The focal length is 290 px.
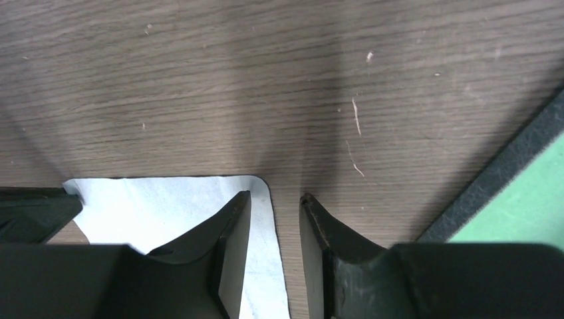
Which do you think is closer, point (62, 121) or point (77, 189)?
point (62, 121)

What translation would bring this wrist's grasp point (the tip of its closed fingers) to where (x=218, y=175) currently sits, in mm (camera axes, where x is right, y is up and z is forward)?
(-29, 12, 5)

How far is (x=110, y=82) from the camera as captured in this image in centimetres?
13.9

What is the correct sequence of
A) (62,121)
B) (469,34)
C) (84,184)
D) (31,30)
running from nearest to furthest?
(469,34) → (31,30) → (62,121) → (84,184)

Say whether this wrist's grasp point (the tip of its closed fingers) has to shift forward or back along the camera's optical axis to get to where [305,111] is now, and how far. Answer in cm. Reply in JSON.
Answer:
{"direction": "back", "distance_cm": 2.2}

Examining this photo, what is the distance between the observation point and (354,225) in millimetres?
152

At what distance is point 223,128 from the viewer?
5.49 inches

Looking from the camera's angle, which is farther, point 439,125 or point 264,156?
point 264,156

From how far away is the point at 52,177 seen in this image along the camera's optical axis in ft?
0.591

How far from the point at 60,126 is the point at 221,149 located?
0.095 meters

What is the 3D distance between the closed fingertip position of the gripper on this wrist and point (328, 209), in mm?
30

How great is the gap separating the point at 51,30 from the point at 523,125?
208mm

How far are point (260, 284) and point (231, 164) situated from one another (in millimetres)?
91

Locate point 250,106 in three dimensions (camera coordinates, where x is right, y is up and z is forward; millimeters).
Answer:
(-13, 26, 131)

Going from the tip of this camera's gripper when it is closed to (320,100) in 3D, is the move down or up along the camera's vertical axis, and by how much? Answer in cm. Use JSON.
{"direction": "up", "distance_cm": 4.5}

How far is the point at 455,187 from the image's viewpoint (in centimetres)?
13.0

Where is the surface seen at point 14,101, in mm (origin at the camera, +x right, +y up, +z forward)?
(-145, 34, 157)

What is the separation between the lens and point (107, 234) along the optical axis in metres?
0.197

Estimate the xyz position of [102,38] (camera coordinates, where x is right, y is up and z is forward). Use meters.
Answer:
(-0.080, 0.057, 0.129)

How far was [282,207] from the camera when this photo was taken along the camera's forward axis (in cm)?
15.6

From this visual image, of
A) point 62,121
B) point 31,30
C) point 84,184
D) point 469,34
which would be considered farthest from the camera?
point 84,184

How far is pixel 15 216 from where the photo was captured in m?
0.149

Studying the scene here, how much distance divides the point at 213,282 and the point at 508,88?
123 millimetres

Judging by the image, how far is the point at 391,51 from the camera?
0.109 meters

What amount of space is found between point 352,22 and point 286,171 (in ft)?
0.236

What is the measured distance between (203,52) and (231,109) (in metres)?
0.027

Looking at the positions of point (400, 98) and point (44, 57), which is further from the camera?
point (44, 57)
